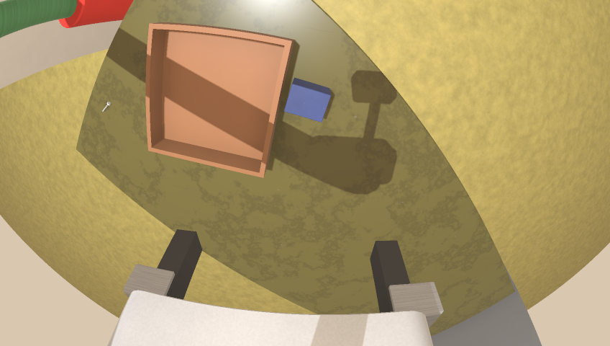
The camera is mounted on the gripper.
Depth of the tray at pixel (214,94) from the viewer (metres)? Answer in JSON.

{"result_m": 0.352}

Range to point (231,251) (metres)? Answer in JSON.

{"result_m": 0.542}

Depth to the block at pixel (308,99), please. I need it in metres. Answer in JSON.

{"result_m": 0.316}

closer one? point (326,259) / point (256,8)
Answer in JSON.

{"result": "point (256,8)"}

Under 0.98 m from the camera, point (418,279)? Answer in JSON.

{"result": true}

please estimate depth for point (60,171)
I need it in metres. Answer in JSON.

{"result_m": 1.383}

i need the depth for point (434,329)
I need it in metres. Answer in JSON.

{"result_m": 0.775}

